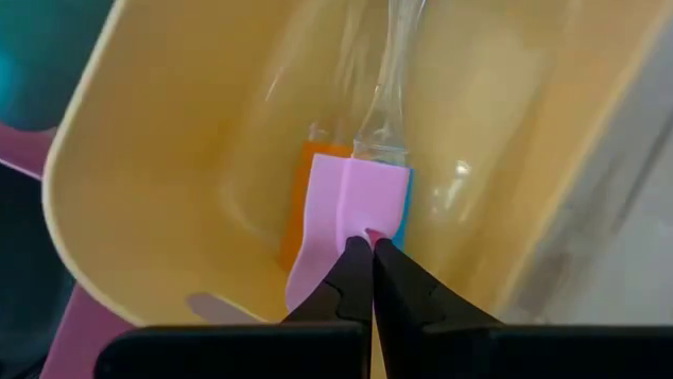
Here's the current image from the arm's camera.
Input: Estimate how far from the lens the surface at (x=464, y=192) is. I need it in metres. Tell me briefly.
Output: The depth is 0.158 m.
Input: The surface at (x=340, y=80) further away than the surface at (x=58, y=230)?
Output: Yes.
Input: Tell me if the surface at (x=324, y=314) is beyond 0.02 m from the camera.
Output: Yes.
Input: Of the surface at (x=375, y=31) and the surface at (x=83, y=239), which one is farther from the camera? Tell me briefly.
Output: The surface at (x=375, y=31) is deeper.
Input: So is the surface at (x=532, y=141) further from the camera than 0.075 m, would you say?
Output: Yes.
Input: Next, the distance between the surface at (x=464, y=192) and the surface at (x=324, y=314). I need it in metres. Tell me briefly.
Output: I'd say 0.116 m.
